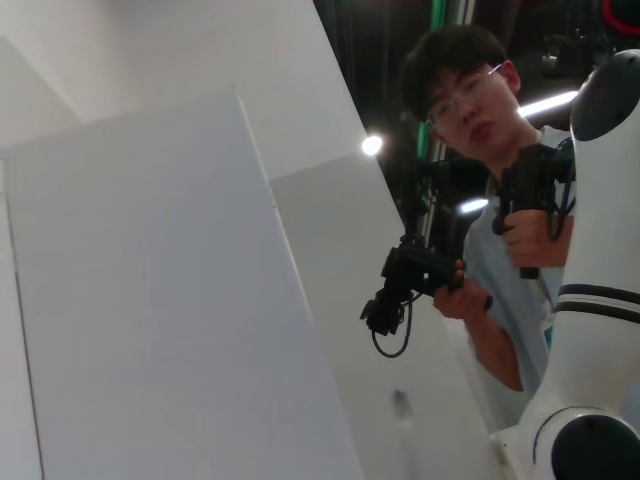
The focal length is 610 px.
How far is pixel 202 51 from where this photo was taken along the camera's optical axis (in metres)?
2.283

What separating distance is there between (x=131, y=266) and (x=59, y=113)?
1.940ft

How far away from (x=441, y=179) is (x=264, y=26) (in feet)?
4.030

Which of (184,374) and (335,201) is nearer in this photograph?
(184,374)

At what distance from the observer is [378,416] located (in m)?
1.795

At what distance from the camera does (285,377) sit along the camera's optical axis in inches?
31.90

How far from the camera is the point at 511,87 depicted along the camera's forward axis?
1.150 m

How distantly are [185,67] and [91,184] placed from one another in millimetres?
1444

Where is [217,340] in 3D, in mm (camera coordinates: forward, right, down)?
(834, -131, 133)

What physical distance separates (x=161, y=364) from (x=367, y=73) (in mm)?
3991

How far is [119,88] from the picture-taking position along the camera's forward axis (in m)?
1.937

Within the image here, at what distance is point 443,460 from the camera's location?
1731 millimetres

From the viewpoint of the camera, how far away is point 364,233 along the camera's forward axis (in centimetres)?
200.9

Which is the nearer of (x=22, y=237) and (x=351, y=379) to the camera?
(x=22, y=237)

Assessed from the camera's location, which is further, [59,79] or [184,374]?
[59,79]

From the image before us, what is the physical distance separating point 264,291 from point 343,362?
41.71 inches

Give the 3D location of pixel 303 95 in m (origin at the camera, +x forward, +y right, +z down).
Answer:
(2.189, -0.035, -0.532)

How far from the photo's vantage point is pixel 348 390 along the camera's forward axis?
1833 millimetres

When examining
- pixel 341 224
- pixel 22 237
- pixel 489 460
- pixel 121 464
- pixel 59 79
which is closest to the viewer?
pixel 121 464

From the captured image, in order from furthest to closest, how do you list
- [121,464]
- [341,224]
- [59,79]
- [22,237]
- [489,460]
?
[341,224]
[489,460]
[59,79]
[22,237]
[121,464]

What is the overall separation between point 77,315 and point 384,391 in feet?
3.789

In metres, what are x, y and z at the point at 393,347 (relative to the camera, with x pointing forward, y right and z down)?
(1.836, 0.241, 0.314)

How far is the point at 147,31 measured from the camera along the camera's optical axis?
2.331 metres
